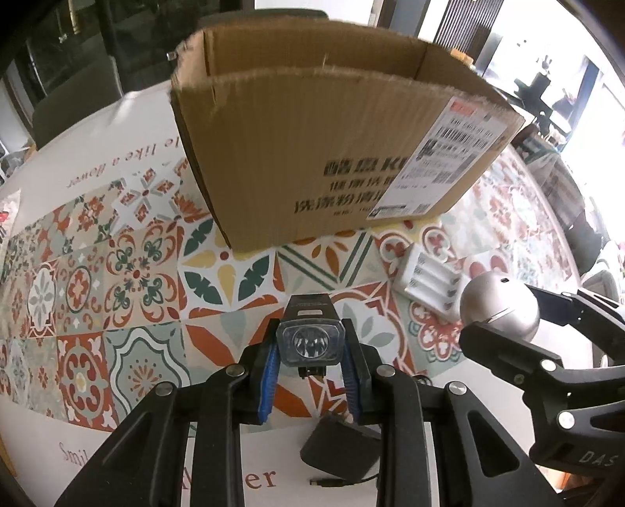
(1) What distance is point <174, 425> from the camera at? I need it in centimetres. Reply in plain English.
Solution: I'd say 5.2cm.
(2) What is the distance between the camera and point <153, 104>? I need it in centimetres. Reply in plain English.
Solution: About 30.4cm from the camera.
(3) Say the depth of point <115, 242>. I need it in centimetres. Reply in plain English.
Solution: Close to 19.4cm.
